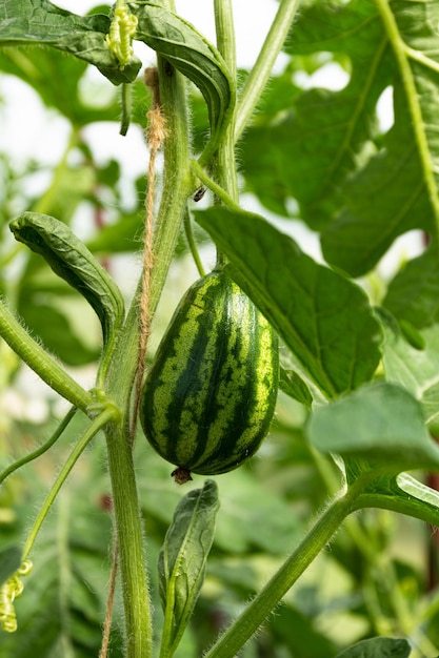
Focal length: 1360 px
- how long is the small unripe watermelon actually, not in the image
[millimeters]
- 95mm
- Before I do anything, I need to know how wide the small unripe watermelon is. [millimeters]
- 57mm
- Estimate the distance that separates the green leaf at <301, 300> and the small unripe watermelon at <212, 381>. [millimeters]
- 72mm
